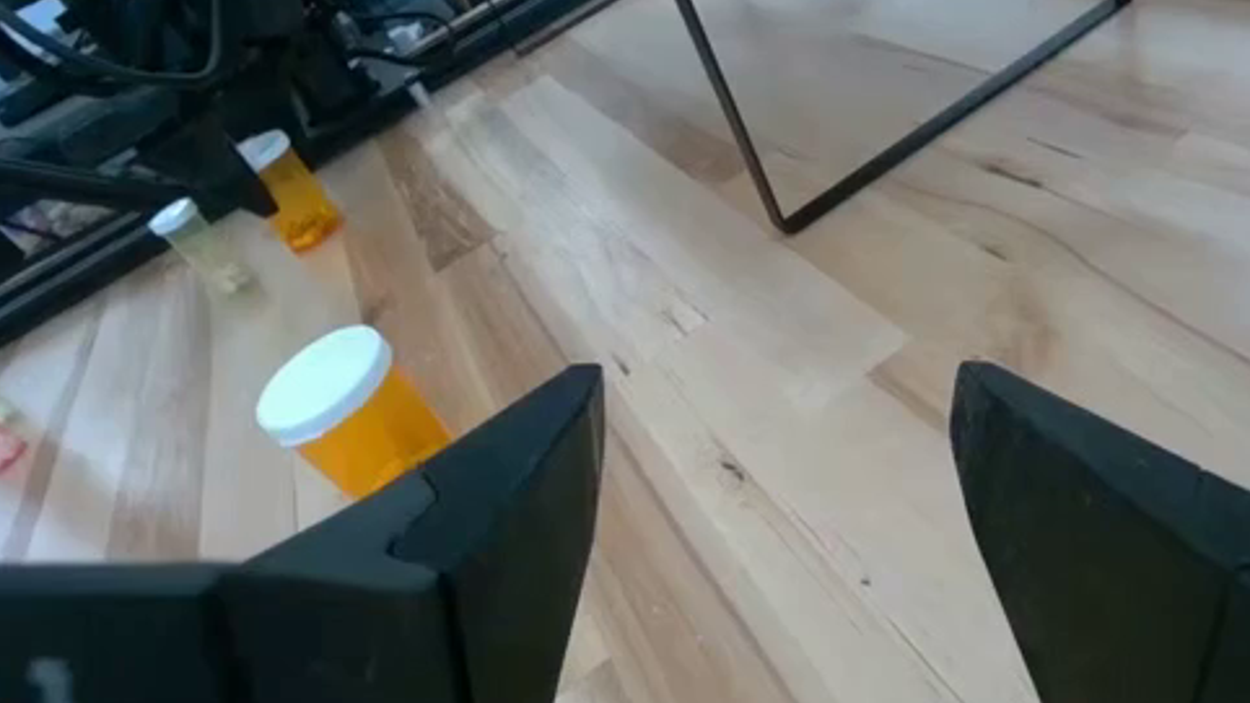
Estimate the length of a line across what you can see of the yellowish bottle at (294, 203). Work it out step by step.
True size: about 7.5 cm
Endpoints: (251, 139), (320, 242)
Apparent size = sqrt((320 - 251)^2 + (242 - 139)^2) = 124 px
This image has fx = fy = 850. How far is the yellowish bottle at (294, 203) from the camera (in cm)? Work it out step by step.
Depth = focal length * true size / apparent size = 850 * 7.5 / 124 = 51.4 cm
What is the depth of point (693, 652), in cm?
22.1
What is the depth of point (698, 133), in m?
0.453
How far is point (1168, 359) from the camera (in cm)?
23.4
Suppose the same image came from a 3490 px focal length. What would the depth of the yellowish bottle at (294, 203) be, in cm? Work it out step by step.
Depth = focal length * true size / apparent size = 3490 * 7.5 / 124 = 211.1 cm
